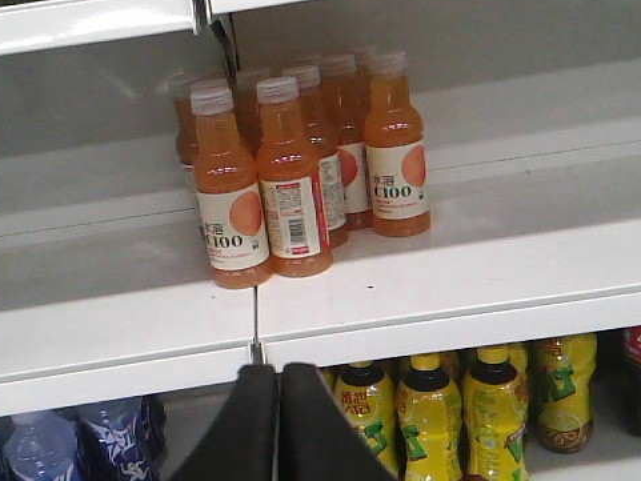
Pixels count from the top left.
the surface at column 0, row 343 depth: 62 centimeters
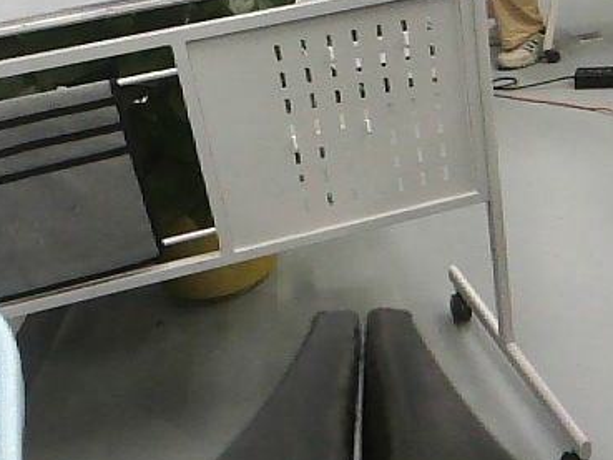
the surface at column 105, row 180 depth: 120 centimeters
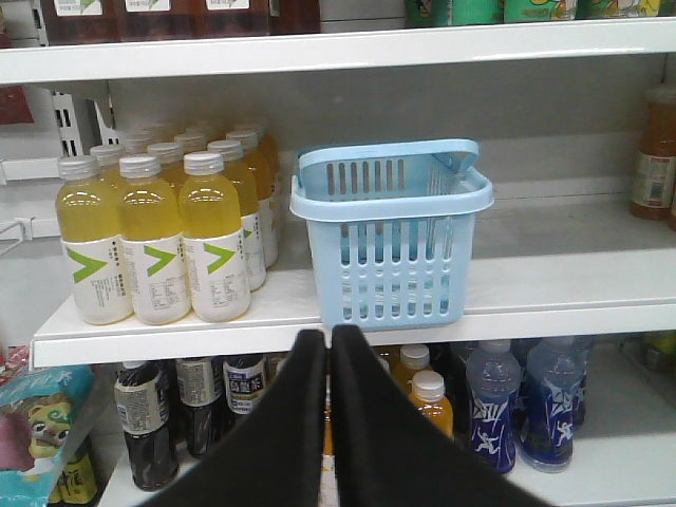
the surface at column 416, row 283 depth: 52 centimeters
